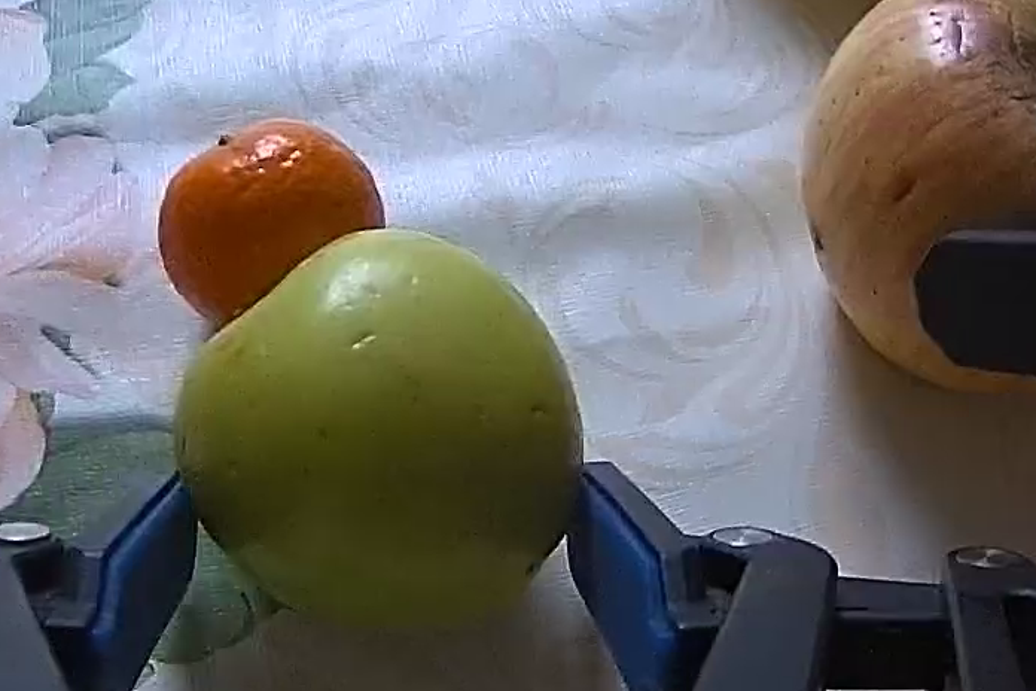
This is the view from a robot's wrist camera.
the green apple at (378, 438) span across = 1.8 in.
distance camera to the small orange at (246, 210) = 6.6 in.
Euclidean the small orange at (246, 210)–the green apple at (378, 438) = 2.2 in.
